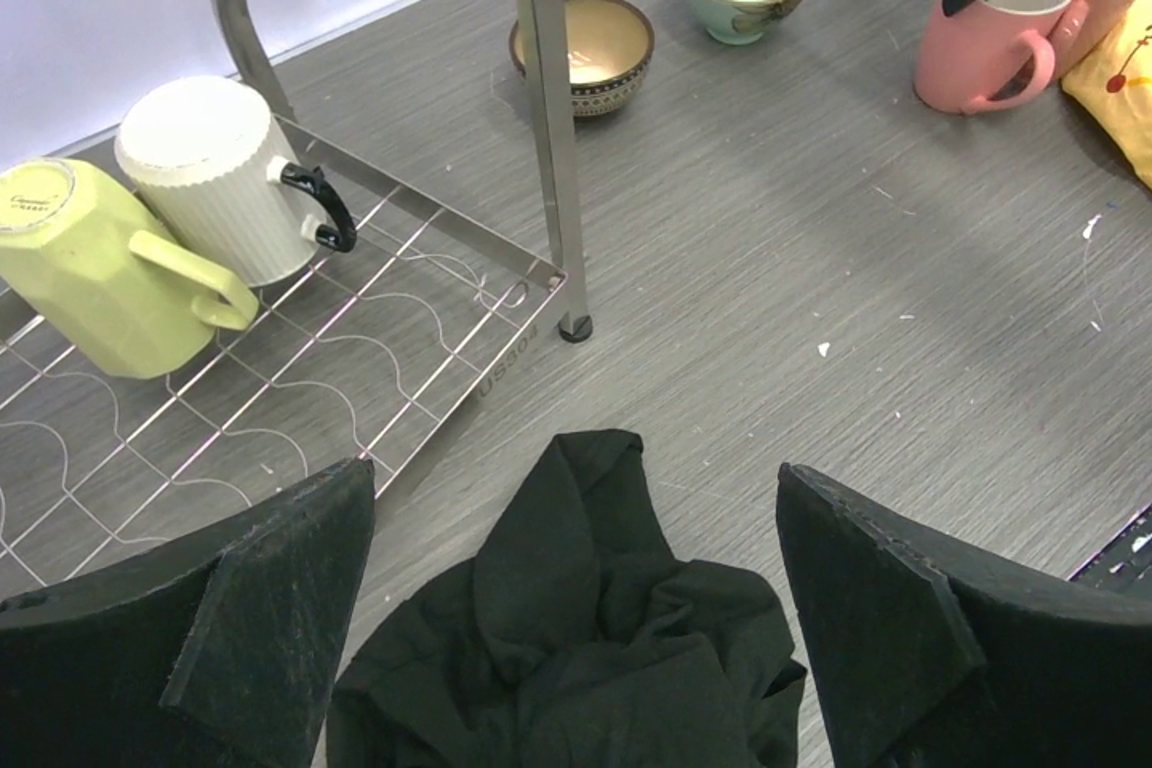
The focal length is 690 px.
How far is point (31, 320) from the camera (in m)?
0.443
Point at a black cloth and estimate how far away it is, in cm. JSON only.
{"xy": [583, 652], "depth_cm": 29.8}
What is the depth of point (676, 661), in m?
0.279
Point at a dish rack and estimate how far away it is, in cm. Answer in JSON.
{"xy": [74, 464], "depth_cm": 39.4}
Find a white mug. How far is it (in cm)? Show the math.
Pixel: (244, 204)
Edge pixels: (174, 231), (287, 141)
Size in the image = √((287 - 174)² + (231 - 141)²) = 144 px
Physical size ≈ 8.2 cm
Depth = focal length × physical size / size in the image = 690 × 8.2 / 144 = 39.3 cm
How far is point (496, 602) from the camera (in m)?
0.333
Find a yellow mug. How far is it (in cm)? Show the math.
Pixel: (130, 295)
Edge pixels: (53, 323), (152, 215)
Size in the image = √((152 - 53)² + (323 - 215)²) = 147 px
Physical size ≈ 7.7 cm
Depth = focal length × physical size / size in the image = 690 × 7.7 / 147 = 36.1 cm
